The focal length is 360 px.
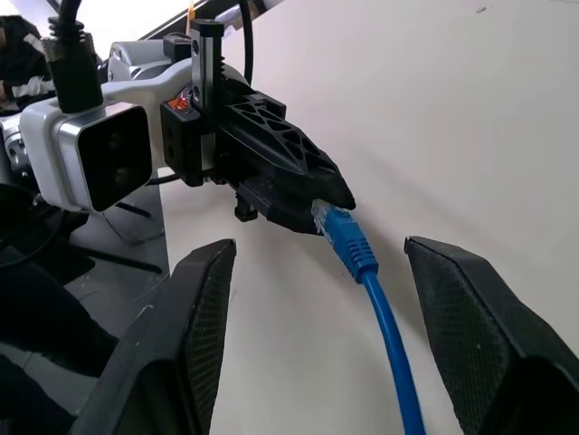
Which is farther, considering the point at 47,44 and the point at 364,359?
the point at 364,359

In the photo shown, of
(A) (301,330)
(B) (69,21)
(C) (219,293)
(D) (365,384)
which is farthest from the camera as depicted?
(A) (301,330)

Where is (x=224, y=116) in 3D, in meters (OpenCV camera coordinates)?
(-0.029, -0.048, 0.170)

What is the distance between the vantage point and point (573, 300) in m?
0.15

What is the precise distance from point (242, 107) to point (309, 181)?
60 millimetres

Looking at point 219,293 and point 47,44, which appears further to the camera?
point 47,44

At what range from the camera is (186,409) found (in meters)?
0.06

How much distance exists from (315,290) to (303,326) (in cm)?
2.3

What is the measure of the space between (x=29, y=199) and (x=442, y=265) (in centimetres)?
23.6

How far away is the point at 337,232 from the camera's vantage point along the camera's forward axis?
127mm

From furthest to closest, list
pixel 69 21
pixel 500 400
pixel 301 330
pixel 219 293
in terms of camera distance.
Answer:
pixel 301 330 → pixel 69 21 → pixel 219 293 → pixel 500 400

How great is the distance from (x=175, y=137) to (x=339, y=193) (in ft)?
0.28

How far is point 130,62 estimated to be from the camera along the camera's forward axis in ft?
0.68

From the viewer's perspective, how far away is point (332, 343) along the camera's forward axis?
0.19 m

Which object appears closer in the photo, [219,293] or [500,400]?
[500,400]

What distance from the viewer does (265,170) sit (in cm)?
15.4

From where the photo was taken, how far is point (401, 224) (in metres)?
0.22

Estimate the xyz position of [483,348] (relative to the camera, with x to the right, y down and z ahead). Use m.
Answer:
(0.036, 0.024, 0.064)

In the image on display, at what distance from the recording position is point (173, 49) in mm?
210

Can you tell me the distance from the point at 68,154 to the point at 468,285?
0.505 ft

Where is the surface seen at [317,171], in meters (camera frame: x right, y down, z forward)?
(0.013, -0.018, 0.142)

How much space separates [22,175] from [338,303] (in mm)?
196

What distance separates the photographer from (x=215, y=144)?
6.96 inches
